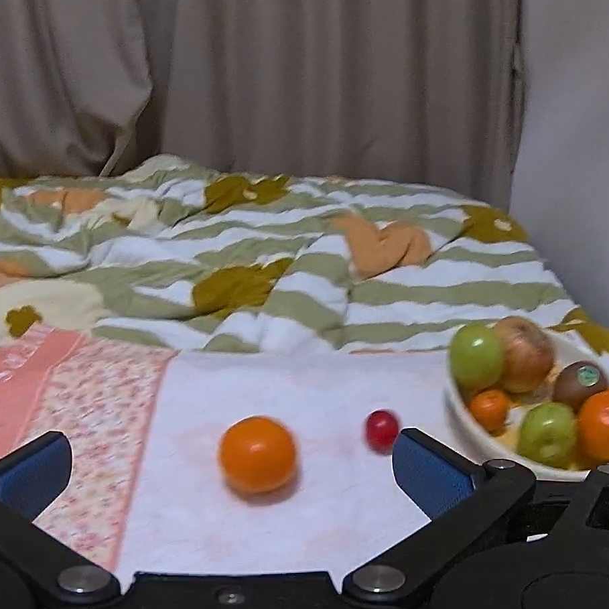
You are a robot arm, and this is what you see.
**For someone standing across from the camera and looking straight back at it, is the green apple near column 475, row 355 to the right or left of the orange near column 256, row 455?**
left

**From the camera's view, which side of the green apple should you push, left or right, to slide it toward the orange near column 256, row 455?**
right

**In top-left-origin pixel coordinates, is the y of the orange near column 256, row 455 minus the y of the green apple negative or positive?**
positive

